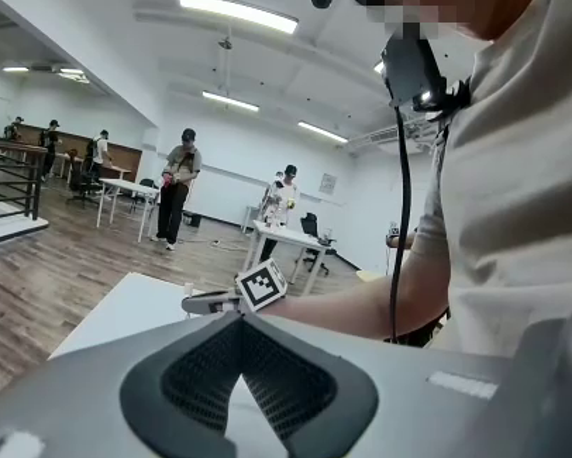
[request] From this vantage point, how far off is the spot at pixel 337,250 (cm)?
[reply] Maybe 602.3 cm.
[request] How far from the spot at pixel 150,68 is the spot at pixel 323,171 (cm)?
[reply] They're about 494.7 cm apart.
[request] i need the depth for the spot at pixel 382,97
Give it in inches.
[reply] Somewhere near 124.5 in.
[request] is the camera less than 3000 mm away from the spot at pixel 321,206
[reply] no
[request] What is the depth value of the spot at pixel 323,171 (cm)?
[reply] Roughly 582.1 cm.
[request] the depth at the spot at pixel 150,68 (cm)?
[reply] Estimated at 305.2 cm.
